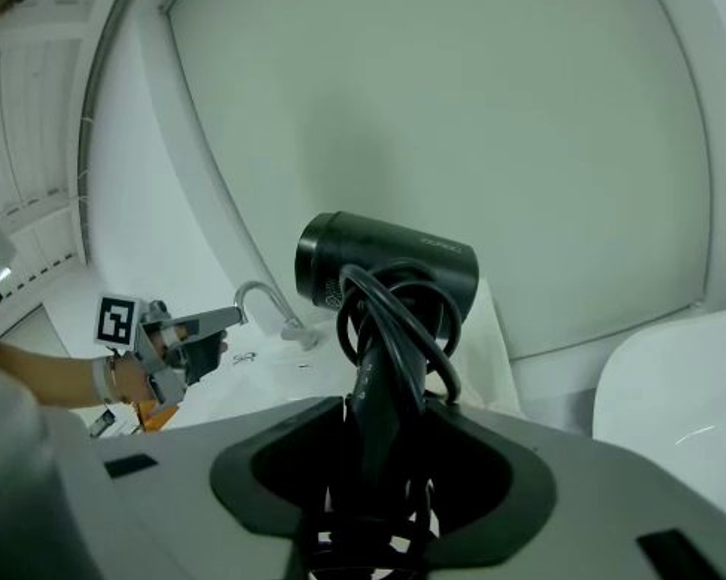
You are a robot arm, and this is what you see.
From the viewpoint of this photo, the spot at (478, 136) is 41.7 cm away.
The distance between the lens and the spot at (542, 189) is 40.9 cm.
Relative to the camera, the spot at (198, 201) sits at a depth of 71.5 cm.
